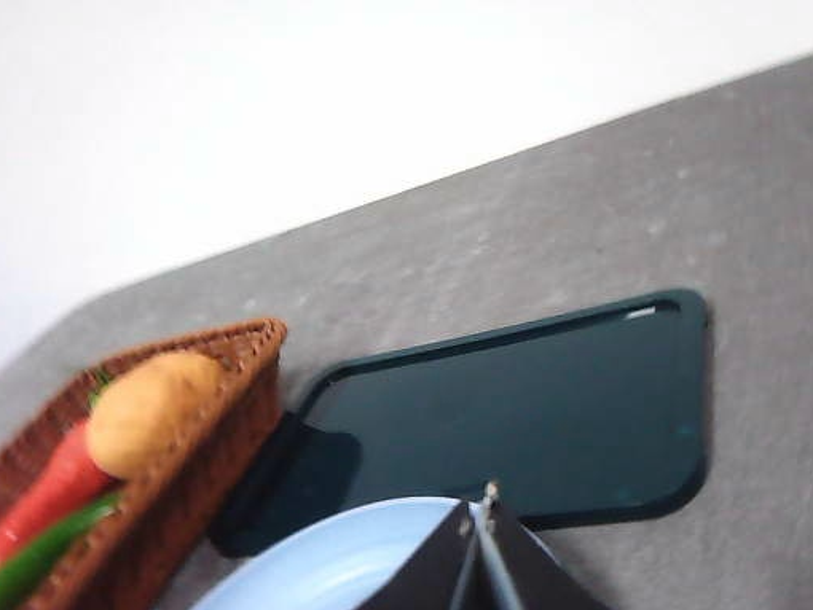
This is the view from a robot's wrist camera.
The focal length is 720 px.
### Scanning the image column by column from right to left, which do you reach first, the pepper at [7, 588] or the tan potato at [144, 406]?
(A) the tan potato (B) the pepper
A

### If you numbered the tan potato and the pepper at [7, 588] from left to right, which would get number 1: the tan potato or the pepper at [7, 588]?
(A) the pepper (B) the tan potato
A

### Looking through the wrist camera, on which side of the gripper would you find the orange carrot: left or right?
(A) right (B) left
B

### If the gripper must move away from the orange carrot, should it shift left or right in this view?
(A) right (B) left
A

